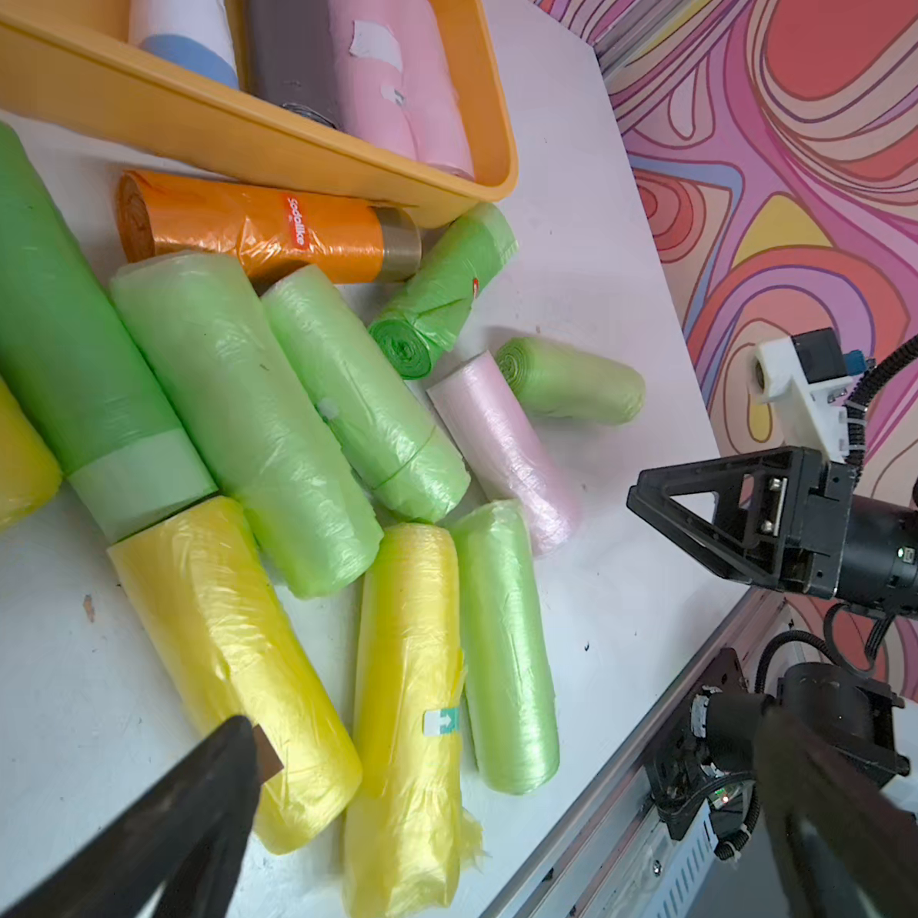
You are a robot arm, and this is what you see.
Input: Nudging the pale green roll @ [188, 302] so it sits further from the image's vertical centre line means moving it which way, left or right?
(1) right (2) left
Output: (2)
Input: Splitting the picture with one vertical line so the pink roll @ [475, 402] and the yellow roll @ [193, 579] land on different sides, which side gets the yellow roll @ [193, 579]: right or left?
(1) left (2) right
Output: (1)
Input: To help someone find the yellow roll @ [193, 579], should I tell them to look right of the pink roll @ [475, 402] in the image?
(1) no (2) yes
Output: (1)
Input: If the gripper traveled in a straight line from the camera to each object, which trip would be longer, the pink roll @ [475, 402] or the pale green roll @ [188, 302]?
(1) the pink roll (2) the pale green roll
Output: (1)
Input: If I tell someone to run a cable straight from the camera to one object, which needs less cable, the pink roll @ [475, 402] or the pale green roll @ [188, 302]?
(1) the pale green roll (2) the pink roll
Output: (1)
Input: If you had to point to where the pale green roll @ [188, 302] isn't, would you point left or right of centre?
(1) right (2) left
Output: (1)
